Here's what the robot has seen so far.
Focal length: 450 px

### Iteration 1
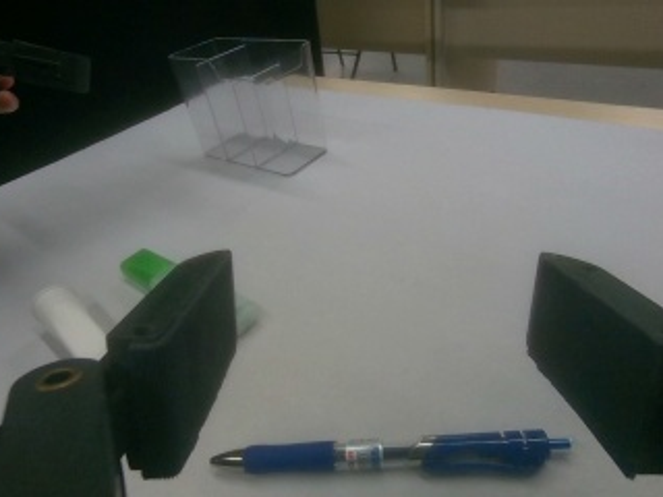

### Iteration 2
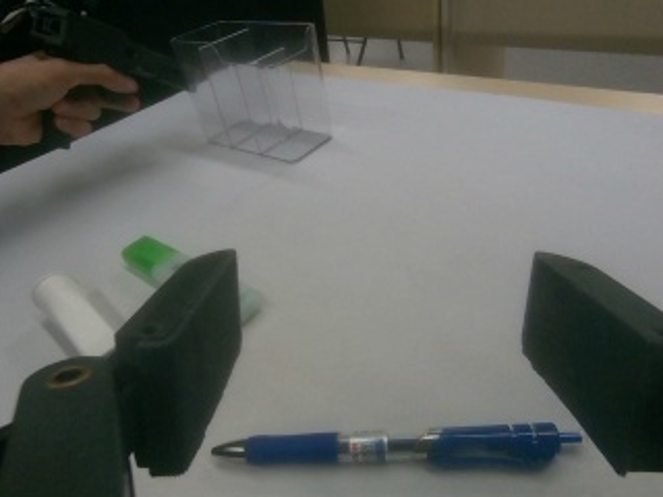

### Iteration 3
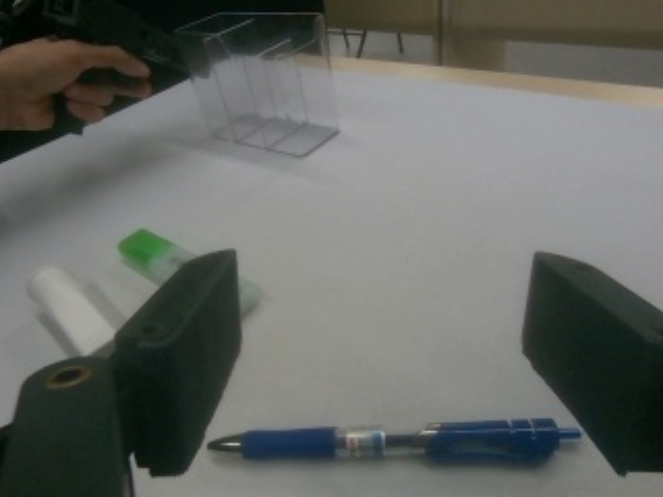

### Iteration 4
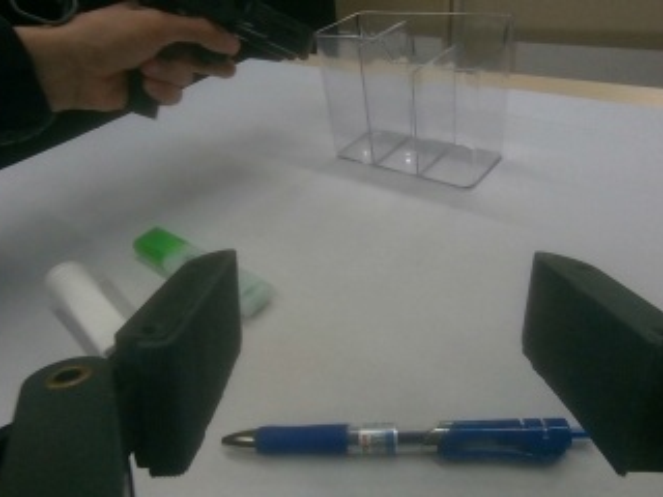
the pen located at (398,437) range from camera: 0.178 m
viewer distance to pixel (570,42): 1.506 m
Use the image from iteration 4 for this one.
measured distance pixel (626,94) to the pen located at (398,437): 0.448 m
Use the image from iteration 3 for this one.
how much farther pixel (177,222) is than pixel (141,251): 0.045 m
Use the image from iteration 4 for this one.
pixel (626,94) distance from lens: 0.447 m
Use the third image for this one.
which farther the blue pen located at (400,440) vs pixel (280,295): pixel (280,295)
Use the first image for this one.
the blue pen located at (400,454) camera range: 0.181 m
